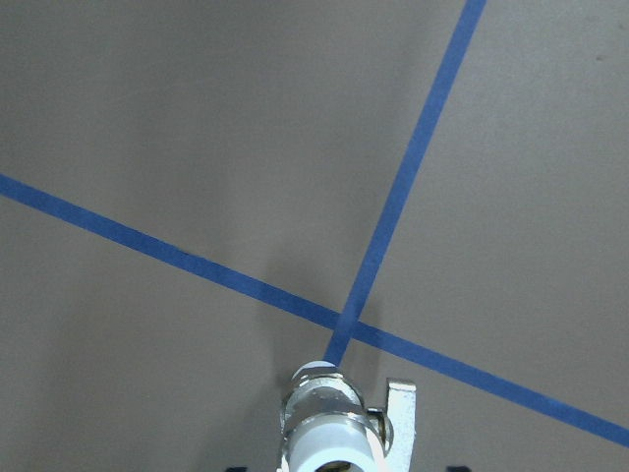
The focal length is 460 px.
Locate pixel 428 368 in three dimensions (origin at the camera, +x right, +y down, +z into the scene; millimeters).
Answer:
(63, 72, 251)

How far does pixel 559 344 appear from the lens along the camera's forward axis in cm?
25.3

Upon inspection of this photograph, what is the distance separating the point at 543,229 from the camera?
25.0cm

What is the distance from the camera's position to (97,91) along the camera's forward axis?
9.39 inches

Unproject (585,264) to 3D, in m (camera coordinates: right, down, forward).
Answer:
(0.150, 0.014, 0.252)

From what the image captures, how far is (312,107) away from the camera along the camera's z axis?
0.243 metres

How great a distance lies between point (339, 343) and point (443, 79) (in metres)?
0.153

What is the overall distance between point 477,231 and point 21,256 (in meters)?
0.244

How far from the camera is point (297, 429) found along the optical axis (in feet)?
0.577

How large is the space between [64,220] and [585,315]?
0.288 meters

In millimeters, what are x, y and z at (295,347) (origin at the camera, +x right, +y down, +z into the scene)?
(-10, 60, 248)

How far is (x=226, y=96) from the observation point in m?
0.241

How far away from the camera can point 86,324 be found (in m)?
0.244

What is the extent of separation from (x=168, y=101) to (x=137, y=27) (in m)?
0.042

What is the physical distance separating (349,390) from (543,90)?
0.188 m

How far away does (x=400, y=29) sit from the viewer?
0.794 feet

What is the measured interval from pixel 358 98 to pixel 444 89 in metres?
0.047

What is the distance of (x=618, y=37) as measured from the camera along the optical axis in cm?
24.6
